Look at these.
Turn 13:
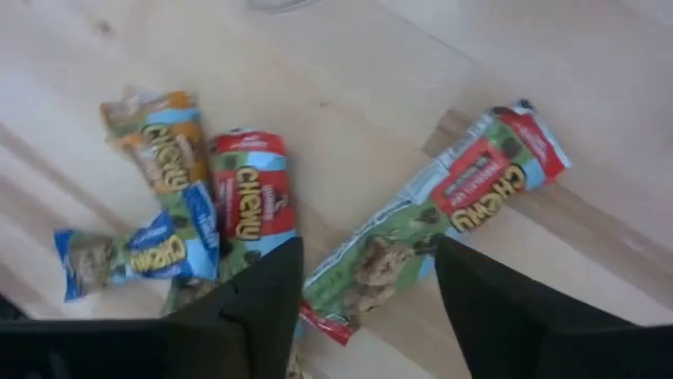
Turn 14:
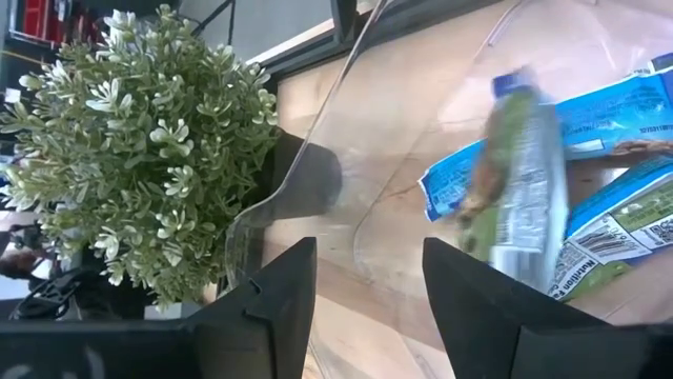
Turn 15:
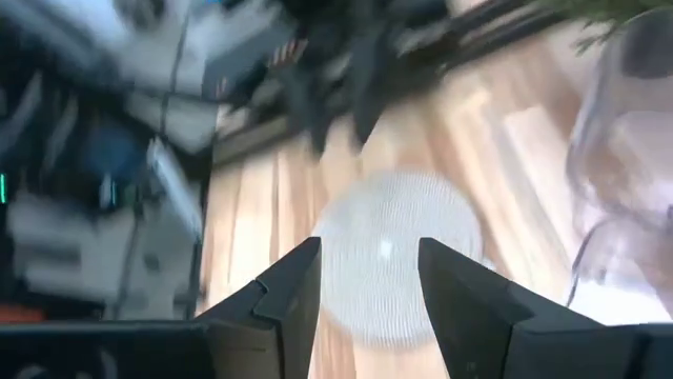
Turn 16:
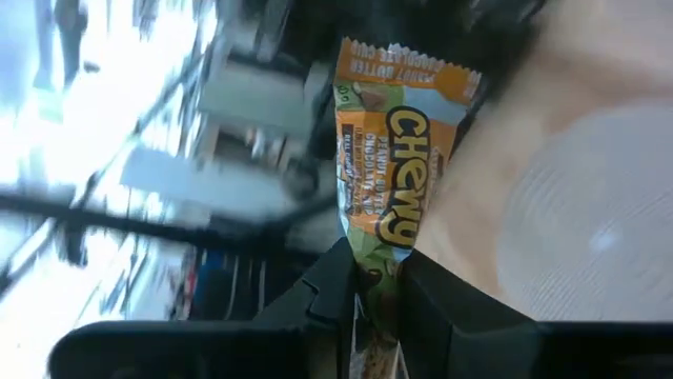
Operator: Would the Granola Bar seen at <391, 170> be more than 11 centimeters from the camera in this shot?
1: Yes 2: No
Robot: 2
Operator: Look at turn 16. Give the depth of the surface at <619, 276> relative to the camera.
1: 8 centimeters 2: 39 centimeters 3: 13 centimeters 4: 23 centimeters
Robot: 4
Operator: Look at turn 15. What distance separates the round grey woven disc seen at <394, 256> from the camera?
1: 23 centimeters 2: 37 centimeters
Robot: 2
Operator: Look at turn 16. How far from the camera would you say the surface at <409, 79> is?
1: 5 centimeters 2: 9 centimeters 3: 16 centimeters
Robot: 2
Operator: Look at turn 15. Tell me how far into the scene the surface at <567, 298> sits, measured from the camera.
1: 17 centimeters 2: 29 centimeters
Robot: 2
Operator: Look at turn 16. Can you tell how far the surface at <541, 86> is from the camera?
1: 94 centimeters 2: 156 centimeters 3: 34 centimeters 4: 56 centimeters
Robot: 3
